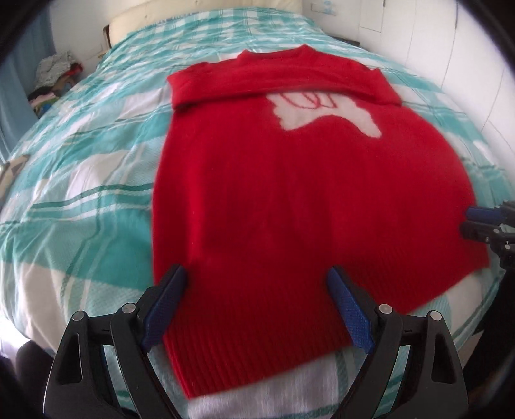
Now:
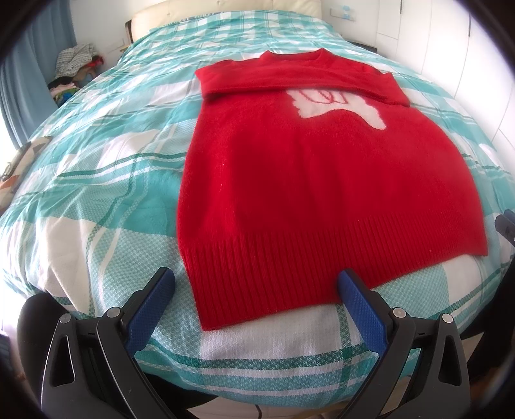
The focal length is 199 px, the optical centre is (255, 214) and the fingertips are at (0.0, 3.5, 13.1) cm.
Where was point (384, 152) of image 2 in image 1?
[379, 164]
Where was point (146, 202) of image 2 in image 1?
[115, 247]
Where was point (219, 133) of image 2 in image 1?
[190, 152]
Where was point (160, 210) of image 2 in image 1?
[130, 257]
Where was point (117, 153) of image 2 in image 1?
[83, 184]
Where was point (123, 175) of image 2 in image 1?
[90, 210]
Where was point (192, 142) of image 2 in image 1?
[160, 165]
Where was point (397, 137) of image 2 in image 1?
[393, 144]
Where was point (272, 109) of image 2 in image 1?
[251, 118]
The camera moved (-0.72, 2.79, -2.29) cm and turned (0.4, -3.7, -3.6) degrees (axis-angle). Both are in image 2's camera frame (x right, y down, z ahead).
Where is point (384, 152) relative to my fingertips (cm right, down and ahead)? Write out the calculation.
In image 1: (379, 164)
Lens distortion: too large to triangulate
Depth by eye: about 15.3 cm
Right of the camera: about 12.2 cm
Down from the camera: about -5.9 cm
Offset = (right, down, depth) - fingertips = (12.2, -5.9, 15.3) - (0.0, 3.5, 13.1) = (12.2, -9.4, 2.2) cm
Between the fingers? no
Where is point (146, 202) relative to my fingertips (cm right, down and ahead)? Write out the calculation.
In image 1: (115, 247)
Lens distortion: too large to triangulate
Depth by eye: about 14.4 cm
Right of the camera: about -8.8 cm
Down from the camera: about -0.9 cm
Offset = (right, down, depth) - fingertips = (-8.8, -0.9, 14.4) - (0.0, 3.5, 13.1) = (-8.8, -4.4, 1.3) cm
Between the fingers? no
